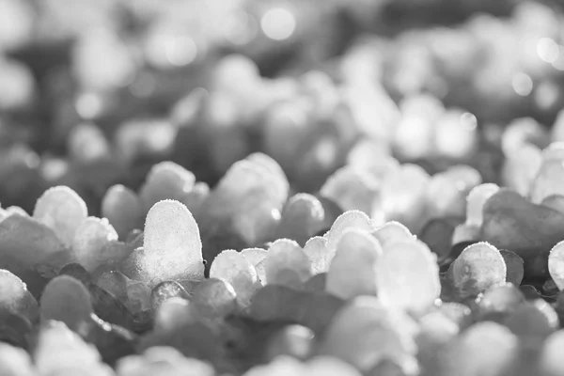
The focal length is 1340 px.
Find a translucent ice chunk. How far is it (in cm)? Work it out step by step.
Location: (368, 335)
Edge pixels: (325, 335), (412, 334)
Size in the image = sqrt((412 - 325)**2 + (335 - 334)**2) = 87 px
Physical size ~ 1.6 cm
Depth = focal length * physical size / size in the image = 1340 * 1.6 / 87 = 24.6 cm
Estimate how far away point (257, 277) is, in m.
0.280
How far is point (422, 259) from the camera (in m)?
0.259
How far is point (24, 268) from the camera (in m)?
0.294
